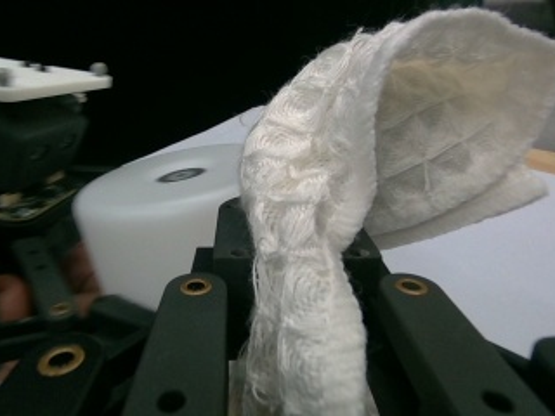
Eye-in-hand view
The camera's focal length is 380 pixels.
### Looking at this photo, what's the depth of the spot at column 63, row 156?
16.8 centimetres

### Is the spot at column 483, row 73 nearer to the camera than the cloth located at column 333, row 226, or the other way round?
The cloth located at column 333, row 226

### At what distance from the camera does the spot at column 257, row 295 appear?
7.6 centimetres

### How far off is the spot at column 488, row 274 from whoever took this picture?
29.4 centimetres

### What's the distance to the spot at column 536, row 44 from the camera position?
9.7 centimetres

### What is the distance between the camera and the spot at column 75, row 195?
17.4 centimetres

